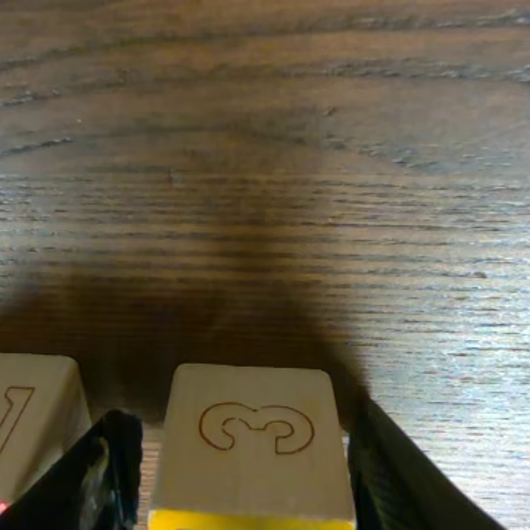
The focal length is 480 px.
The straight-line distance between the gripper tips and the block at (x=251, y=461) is 2 cm.
